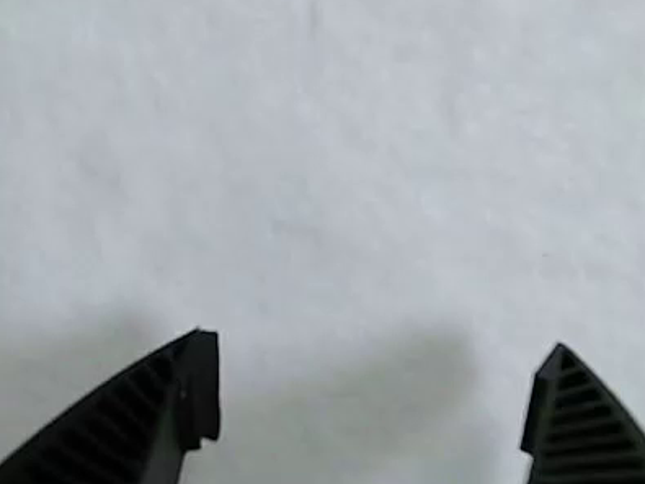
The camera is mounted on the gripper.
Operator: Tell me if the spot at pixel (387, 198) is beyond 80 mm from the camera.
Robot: Yes.
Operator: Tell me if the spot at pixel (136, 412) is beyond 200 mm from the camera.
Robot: No.
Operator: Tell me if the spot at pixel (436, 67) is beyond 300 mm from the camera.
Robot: No.
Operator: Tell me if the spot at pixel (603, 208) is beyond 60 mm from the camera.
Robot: Yes.
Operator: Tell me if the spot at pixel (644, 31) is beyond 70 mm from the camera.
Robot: Yes.
